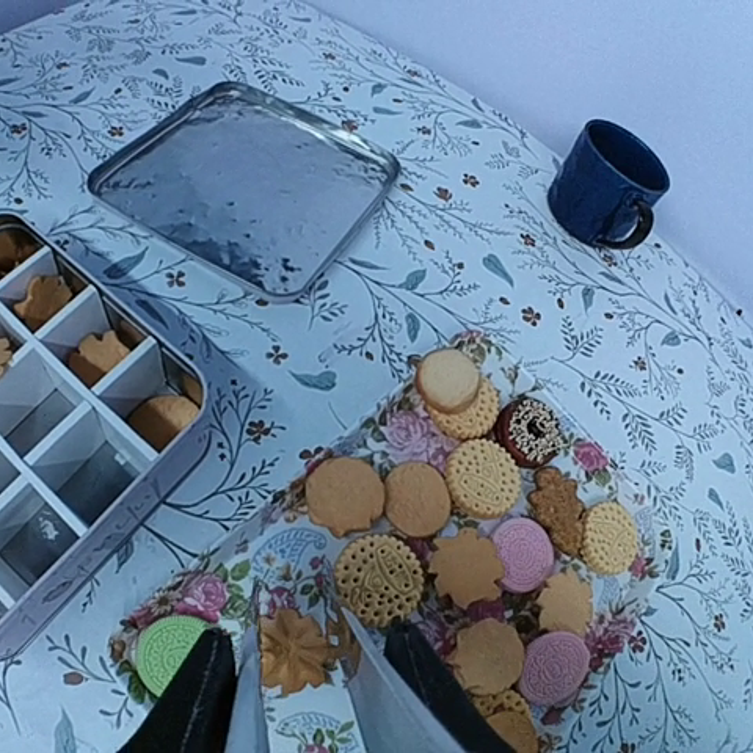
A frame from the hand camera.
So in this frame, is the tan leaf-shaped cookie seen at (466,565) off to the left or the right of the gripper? Right
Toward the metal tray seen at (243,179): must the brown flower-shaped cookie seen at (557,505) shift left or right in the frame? Left
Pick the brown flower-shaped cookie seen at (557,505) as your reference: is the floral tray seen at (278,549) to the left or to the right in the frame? Left
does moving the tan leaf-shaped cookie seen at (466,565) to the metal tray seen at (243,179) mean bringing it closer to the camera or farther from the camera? Farther
